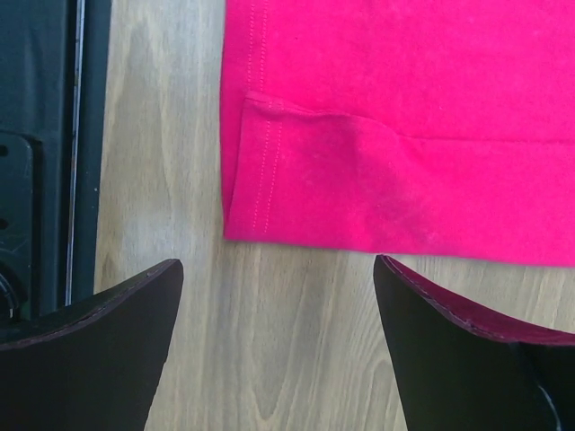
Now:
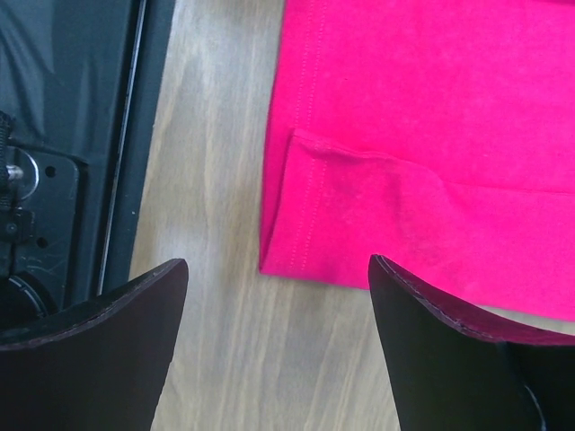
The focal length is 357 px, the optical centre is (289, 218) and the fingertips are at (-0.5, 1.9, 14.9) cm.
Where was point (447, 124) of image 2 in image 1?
[401, 78]
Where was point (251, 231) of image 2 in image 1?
[213, 198]
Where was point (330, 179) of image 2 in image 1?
[286, 140]
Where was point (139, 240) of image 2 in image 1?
[102, 215]
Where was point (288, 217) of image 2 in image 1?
[247, 181]
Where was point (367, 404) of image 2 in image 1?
[342, 359]
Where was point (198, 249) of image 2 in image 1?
[162, 220]
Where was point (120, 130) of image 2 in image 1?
[73, 107]
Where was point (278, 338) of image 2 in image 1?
[249, 302]
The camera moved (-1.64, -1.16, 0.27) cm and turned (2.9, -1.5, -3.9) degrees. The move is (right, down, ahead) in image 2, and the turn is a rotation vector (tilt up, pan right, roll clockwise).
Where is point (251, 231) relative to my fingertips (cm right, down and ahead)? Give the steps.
In image 1: (213, 198)
Lens distortion: small
Without the rotation = (213, 198) rotated by (-2.9, 1.5, 3.9) degrees = (224, 211)
Parallax in x = 224 − 251 = -27 px
Pixels from centre = 224 − 289 = -65 px
Depth = (focal length × move right − pixels from centre × move ahead) ÷ parallax = (357 × (-1.64) − (-65) × 0.27) ÷ (-27) = (-585.48 − (-17.55)) ÷ (-27) = -567.93 ÷ (-27) = 21.0 cm
Right of the camera = (x − centre x) × depth ÷ focal length = (251 − 289) × 21.0 ÷ 357 = -2.2 cm
Down from the camera = (y − centre y) × depth ÷ focal length = (231 − 218) × 21.0 ÷ 357 = 0.8 cm
Offset = (right, down, depth) − fingertips = (-2.2, 0.8, 21.0) − (-0.5, 1.9, 14.9) = (-1.7, -1.1, 6.1) cm
If I closed now, would that point be between the fingertips? no
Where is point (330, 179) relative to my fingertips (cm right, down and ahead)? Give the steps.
In image 1: (286, 140)
Lens distortion: small
Without the rotation = (286, 140) rotated by (-2.9, 1.5, 3.9) degrees = (300, 159)
Parallax in x = 300 − 330 = -30 px
Pixels from centre = 300 − 289 = 11 px
Depth = (focal length × move right − pixels from centre × move ahead) ÷ parallax = (357 × (-1.64) − 11 × 0.27) ÷ (-30) = (-585.48 − 2.97) ÷ (-30) = -588.45 ÷ (-30) = 19.6 cm
Right of the camera = (x − centre x) × depth ÷ focal length = (330 − 289) × 19.6 ÷ 357 = 2.3 cm
Down from the camera = (y − centre y) × depth ÷ focal length = (179 − 218) × 19.6 ÷ 357 = -2.1 cm
Offset = (right, down, depth) − fingertips = (2.3, -2.1, 19.6) − (-0.5, 1.9, 14.9) = (2.8, -4.0, 4.7) cm
If I closed now, would that point be between the fingertips? no
